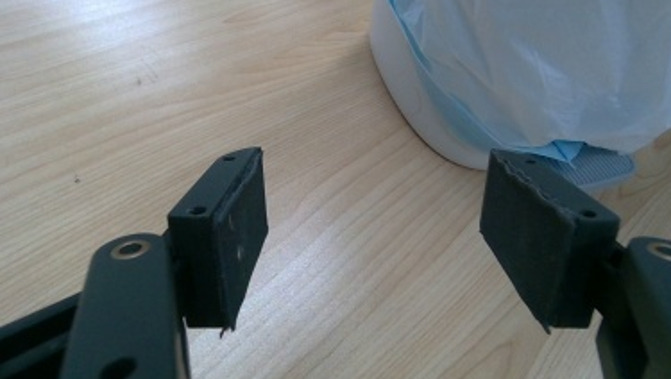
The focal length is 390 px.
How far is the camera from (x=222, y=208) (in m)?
0.080

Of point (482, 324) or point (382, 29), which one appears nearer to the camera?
point (482, 324)

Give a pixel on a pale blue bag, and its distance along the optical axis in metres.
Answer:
(578, 49), 0.147 metres

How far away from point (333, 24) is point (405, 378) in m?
0.267

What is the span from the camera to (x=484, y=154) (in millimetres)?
227

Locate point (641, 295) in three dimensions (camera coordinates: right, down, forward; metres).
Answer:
(0.050, 0.017, 0.061)

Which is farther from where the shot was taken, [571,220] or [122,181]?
[122,181]

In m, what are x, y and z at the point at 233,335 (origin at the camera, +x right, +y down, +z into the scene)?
(-0.046, 0.066, 0.179)

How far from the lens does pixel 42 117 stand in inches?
9.16

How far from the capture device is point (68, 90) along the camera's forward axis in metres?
0.246

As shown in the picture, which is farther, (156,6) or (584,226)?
(156,6)

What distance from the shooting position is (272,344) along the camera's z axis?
7.05 inches

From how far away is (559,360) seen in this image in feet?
0.616

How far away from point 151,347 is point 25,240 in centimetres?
18.7

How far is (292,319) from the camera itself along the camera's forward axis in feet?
0.611

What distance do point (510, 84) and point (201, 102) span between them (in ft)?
0.609

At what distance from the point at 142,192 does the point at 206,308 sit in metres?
0.156

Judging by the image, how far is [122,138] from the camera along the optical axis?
23.1 cm
